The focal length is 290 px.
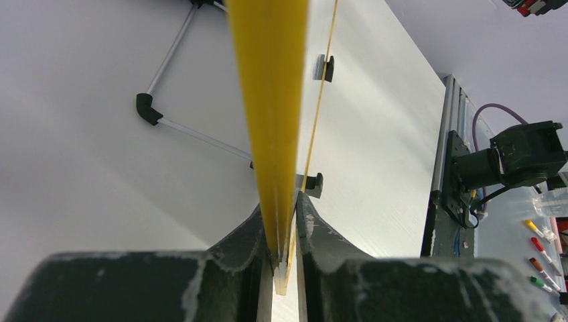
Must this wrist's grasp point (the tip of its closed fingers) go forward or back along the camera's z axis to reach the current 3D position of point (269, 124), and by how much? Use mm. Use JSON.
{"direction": "back", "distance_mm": 97}

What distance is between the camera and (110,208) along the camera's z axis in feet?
0.607

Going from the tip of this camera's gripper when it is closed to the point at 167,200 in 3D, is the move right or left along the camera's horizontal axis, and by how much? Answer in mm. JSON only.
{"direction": "left", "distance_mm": 85}

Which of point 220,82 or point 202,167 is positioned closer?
point 202,167

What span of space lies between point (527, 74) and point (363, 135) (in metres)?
0.532

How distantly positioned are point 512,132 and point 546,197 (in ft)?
1.847

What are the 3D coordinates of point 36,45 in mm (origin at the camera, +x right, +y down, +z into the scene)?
(-165, -76, 188)

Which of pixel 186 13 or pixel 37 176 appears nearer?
pixel 37 176

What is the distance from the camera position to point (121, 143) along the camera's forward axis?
0.660ft

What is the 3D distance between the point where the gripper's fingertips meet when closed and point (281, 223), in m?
0.069

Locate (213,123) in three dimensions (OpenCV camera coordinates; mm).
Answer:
(-65, -34, 251)

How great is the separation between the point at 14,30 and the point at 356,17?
443 millimetres

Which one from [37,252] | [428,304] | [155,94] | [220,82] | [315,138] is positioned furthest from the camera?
[315,138]

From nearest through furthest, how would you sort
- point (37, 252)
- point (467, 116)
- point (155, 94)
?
point (37, 252), point (155, 94), point (467, 116)

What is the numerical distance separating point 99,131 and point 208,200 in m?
0.089

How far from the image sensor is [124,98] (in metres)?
0.212

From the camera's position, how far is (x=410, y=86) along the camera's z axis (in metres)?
0.526

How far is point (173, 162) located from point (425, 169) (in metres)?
0.395

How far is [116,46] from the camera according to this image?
0.719ft

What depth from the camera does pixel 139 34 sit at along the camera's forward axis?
23.4 cm

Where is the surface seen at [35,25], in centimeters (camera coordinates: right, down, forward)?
(-16.9, -9.1, 19.1)

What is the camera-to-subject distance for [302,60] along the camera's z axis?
0.151 feet

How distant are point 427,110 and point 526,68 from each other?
0.993 ft

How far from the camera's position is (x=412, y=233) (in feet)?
1.271

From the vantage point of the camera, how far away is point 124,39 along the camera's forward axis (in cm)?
22.5

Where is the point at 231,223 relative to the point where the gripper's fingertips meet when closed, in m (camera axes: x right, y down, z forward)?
(-0.044, 0.031, 0.083)

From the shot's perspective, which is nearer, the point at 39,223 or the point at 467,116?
the point at 39,223
